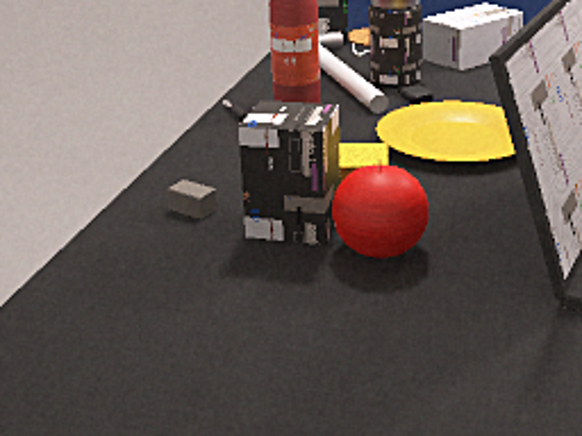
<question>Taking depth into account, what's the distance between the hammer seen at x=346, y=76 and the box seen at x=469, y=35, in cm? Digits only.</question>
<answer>19.3</answer>
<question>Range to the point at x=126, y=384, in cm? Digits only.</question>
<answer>65.0</answer>
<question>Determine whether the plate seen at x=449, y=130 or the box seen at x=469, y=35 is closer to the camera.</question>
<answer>plate</answer>
